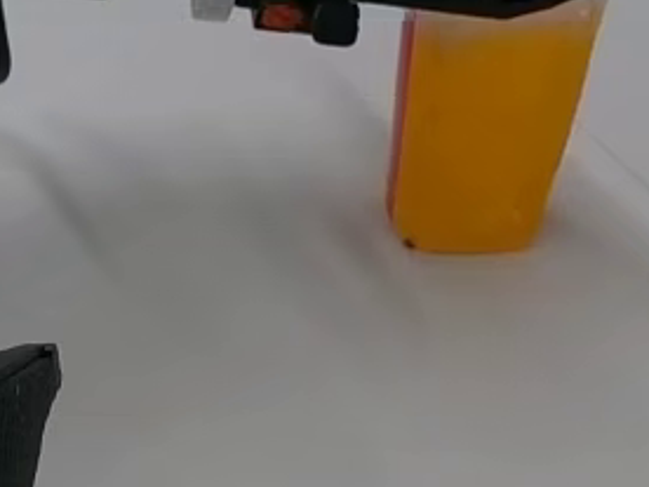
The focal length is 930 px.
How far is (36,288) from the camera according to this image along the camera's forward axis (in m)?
0.309

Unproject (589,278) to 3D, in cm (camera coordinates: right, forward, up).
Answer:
(9.4, 33.6, -1.3)

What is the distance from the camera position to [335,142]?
39.4 centimetres

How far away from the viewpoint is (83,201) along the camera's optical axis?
1.150 feet

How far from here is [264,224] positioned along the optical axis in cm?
34.6

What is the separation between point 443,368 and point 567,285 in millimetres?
66

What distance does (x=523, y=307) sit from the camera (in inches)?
12.61

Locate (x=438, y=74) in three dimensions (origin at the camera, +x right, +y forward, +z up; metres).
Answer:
(0.036, 0.302, 0.054)

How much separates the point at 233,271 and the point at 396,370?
0.070 m

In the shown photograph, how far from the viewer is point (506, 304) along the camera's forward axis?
321mm

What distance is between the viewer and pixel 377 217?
355 mm

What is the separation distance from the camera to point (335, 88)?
1.404 feet

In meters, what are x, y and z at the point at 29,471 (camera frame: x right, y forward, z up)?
(-0.030, 0.092, -0.023)

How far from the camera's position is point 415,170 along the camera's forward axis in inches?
12.79

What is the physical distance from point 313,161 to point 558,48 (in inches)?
4.58
